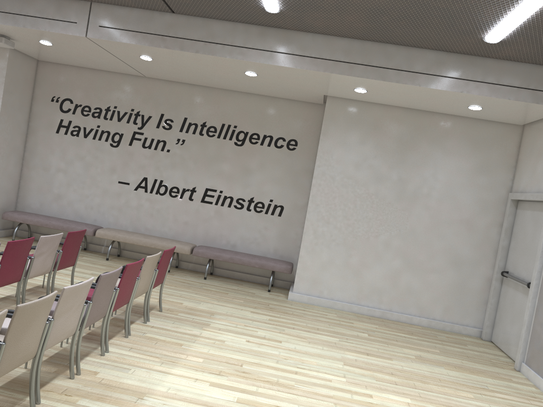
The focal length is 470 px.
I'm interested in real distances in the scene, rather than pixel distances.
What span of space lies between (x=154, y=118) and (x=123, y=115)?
24.4 inches

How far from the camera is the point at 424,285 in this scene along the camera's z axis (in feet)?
25.6

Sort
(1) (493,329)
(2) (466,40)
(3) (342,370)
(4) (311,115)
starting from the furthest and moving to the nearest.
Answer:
(4) (311,115) > (1) (493,329) > (2) (466,40) > (3) (342,370)

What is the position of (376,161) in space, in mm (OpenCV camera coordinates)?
(1742, -709, 7824)

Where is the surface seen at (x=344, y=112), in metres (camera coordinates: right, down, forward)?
(1.23, -1.53, 7.85)

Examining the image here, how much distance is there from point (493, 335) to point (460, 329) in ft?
1.65

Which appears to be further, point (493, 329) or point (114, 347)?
point (493, 329)

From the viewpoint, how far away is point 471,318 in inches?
305

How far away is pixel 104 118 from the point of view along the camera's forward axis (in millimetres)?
9158

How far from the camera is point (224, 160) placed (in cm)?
894

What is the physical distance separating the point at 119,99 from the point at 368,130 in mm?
4815

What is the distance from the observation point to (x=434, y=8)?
4.93 m

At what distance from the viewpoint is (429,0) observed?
4.77 metres

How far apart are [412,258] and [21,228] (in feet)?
24.7

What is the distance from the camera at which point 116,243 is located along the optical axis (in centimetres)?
920

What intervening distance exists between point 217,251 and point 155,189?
1.82m

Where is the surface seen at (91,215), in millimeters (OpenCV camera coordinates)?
(-3535, 226, 9235)

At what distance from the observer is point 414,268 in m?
7.81

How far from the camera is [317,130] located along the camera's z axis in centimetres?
875

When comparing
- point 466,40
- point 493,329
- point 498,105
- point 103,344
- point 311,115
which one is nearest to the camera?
point 103,344

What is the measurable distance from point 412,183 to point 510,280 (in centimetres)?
209

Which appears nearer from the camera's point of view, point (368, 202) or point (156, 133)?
point (368, 202)

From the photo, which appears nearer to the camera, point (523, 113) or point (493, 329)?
point (523, 113)
